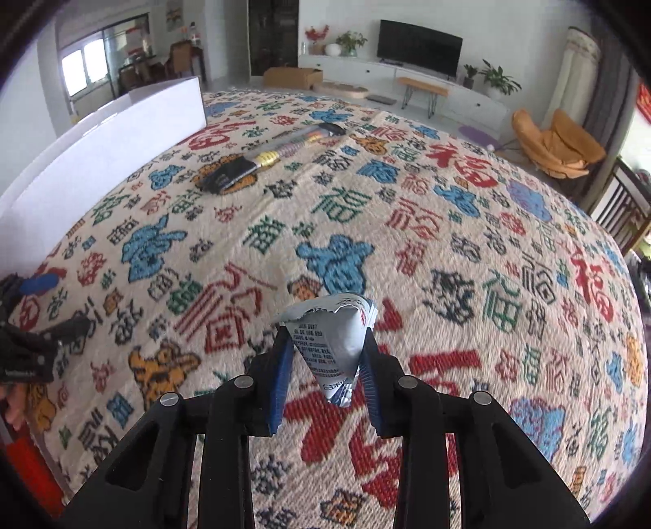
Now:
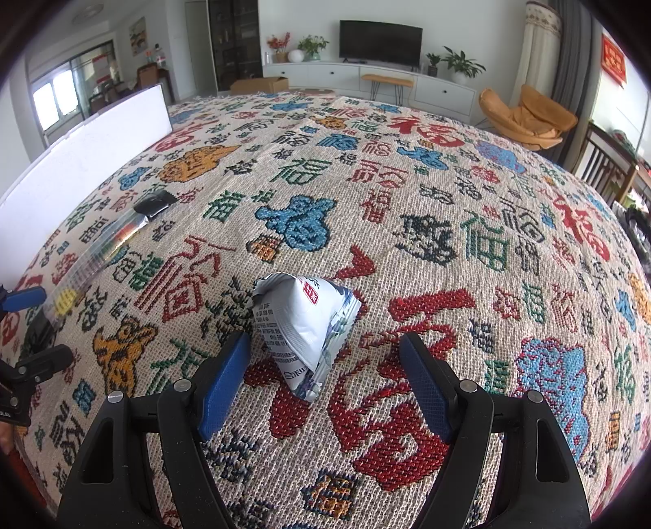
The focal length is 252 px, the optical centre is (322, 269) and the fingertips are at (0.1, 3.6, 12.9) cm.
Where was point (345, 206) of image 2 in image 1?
[382, 254]
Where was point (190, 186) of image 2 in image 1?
[228, 202]
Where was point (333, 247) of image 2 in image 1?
[368, 297]
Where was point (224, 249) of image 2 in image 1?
[266, 286]
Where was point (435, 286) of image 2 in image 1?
[450, 345]
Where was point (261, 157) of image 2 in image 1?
[301, 179]
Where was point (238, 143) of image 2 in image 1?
[277, 155]
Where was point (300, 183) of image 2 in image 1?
[340, 221]
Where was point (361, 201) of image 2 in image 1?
[397, 251]
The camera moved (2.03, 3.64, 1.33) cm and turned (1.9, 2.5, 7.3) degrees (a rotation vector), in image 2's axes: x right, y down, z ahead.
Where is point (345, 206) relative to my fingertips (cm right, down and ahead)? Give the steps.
In image 1: (382, 254)
Lens distortion: small
Corrected for the turn = (382, 254) rotated by (-1.9, -2.5, -7.3) degrees = (369, 256)
Parallax in y = 256 − 206 = 50 px
Pixels from centre = 256 − 269 = -13 px
Depth = (focal length × move down − pixels from centre × move ahead) / parallax = (252 × 3.64 − (-13) × 1.33) / 50 = (917.28 − (-17.29)) / 50 = 934.57 / 50 = 18.7 cm
Right of the camera ≈ 1.8 cm
Down from the camera ≈ -4.8 cm
Offset = (right, down, depth) − fingertips = (1.8, -4.8, 18.7) − (0.1, 3.6, 12.9) = (1.7, -8.4, 5.8) cm
Would closing now pinch that exact spot? no
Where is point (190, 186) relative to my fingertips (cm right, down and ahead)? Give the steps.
In image 1: (228, 202)
Lens distortion: too large to triangulate
Estimated depth ≈ 21.6 cm
Right of the camera ≈ -13.1 cm
Down from the camera ≈ -8.3 cm
Offset = (right, down, depth) − fingertips = (-13.1, -8.3, 21.6) − (0.1, 3.6, 12.9) = (-13.2, -11.9, 8.7) cm
Would closing now pinch that exact spot? no
